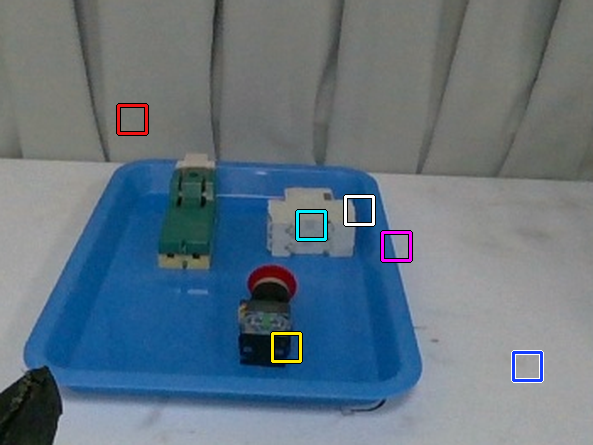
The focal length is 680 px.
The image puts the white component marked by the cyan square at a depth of 59.5 cm.
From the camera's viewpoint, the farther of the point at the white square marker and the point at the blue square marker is the point at the white square marker.
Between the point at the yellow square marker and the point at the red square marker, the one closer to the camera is the point at the yellow square marker.
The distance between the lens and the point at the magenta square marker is 63.3 cm.
